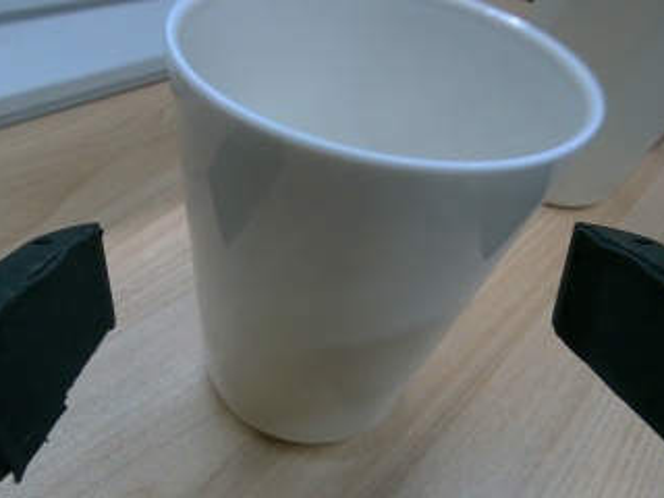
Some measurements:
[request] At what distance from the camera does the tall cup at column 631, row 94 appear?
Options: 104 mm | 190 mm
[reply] 190 mm
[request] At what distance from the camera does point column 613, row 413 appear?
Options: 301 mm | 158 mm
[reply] 158 mm
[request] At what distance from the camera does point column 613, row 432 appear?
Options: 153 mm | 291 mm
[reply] 153 mm
